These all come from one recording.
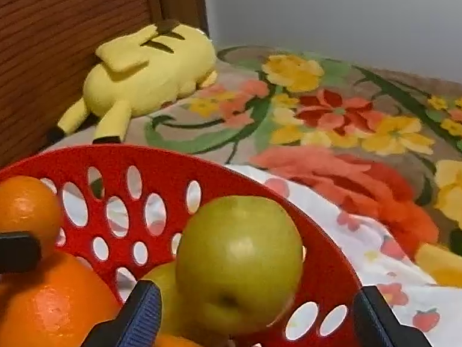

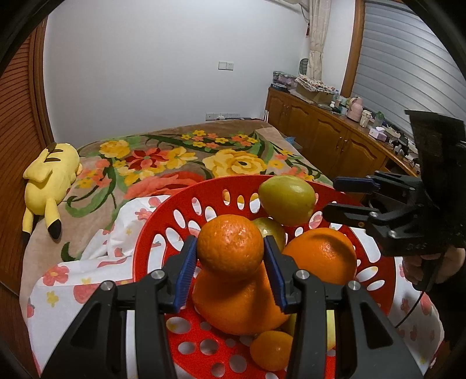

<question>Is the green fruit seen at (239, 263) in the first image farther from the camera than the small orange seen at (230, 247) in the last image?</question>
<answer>Yes</answer>
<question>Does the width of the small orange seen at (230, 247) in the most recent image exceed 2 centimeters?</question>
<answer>Yes</answer>
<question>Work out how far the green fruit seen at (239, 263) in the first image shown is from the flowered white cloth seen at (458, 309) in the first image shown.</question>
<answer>36.0 centimeters</answer>
